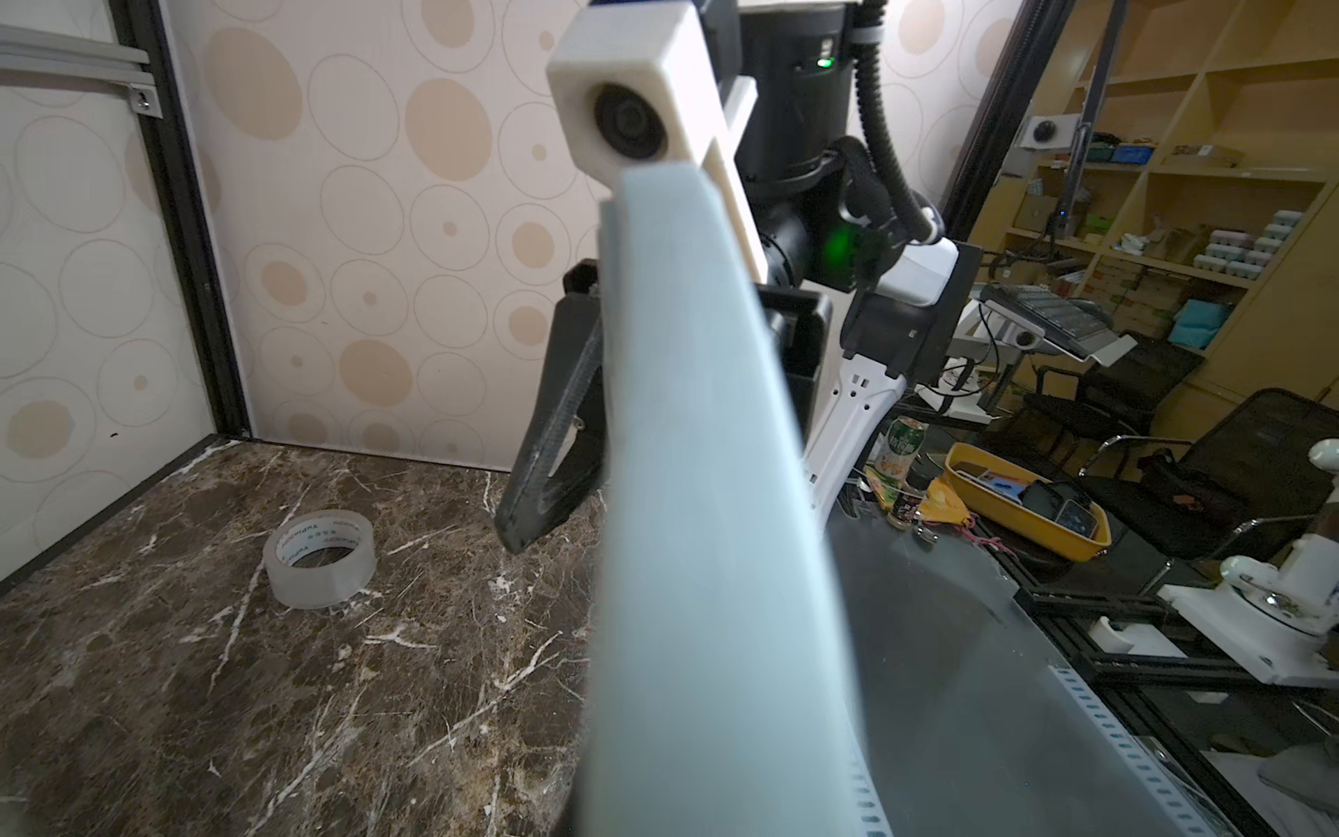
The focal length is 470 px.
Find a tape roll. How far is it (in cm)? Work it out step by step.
Pixel: (309, 588)
Edges: (310, 513), (332, 604)
Size in the image = sqrt((332 - 310)^2 + (604 - 513)^2) = 94 px
Real size: about 10.4 cm
Depth = focal length * real size / size in the image = 470 * 10.4 / 94 = 52.0 cm
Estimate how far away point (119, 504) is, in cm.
56.1
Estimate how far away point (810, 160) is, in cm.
20.2
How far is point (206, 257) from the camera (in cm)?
62.1
